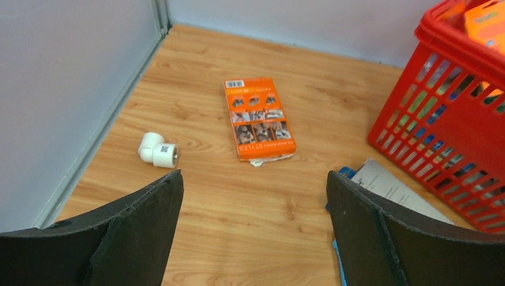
- If a cursor that belongs on the orange pack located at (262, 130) sat on the white fitting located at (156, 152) instead, which way would it be off, left or right?
= left
- Imagine arms parked at each side of the frame. Which arm, right or left, would need to stretch less to reach the white fitting?
= left
